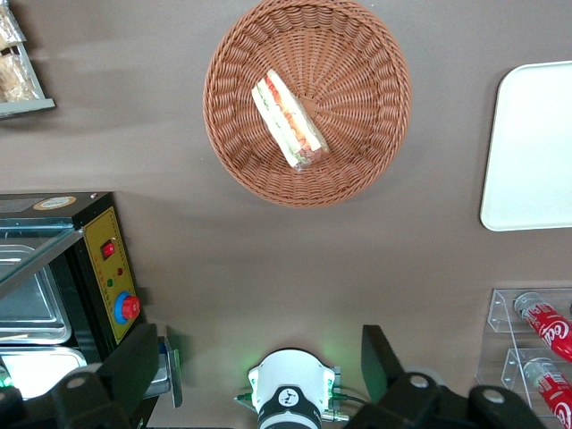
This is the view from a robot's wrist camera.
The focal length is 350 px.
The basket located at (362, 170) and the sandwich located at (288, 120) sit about 0.152 m from each other.
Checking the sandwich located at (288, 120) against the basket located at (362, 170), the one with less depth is the sandwich.
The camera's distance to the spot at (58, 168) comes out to 0.602 m.
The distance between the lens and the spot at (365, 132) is 0.540 m.
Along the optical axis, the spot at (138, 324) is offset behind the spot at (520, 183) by 0.137 m.
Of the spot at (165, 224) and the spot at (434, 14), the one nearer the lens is the spot at (434, 14).
